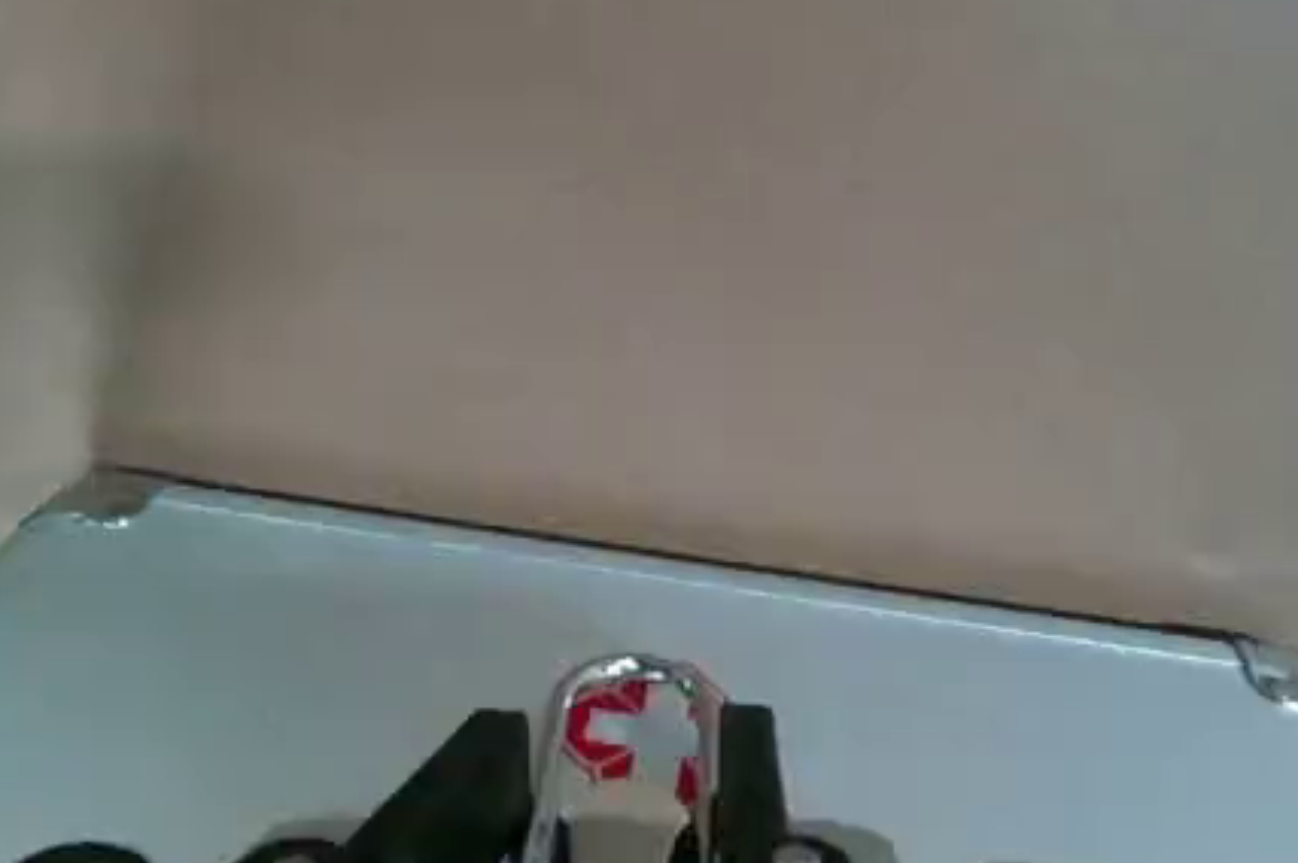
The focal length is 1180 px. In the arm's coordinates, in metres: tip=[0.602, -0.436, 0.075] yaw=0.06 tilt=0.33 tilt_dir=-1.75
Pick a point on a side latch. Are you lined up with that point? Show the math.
Side latch: pixel (621, 736)
Where the gripper would land: (617, 766)
Gap right in the image ≈ -0.001 m
Gap up in the image ≈ -0.005 m (as if seen from straight overhead; perspective puts the point's pixel above the landing spot)
Image right, in the arm's axes = (cos(yaw), sin(yaw)) = (cos(0.06), sin(0.06)) = (0.998, 0.060)
Image up, in the arm's axes = (-sin(yaw), cos(yaw)) = (-0.060, 0.998)
Move = gap right × image right + gap up × image up = -0.001 × (0.998, 0.060) + (-0.005) × (-0.060, 0.998) = (-0.001, -0.005) m
New position = tip + move = (0.602, -0.436) + (-0.001, -0.005) = (0.601, -0.441) m
Length of the move = √((-0.001)² + (-0.005)²) = 0.005 m
Lined up (within 0.02 m)? 0.005 < 0.02, so yes
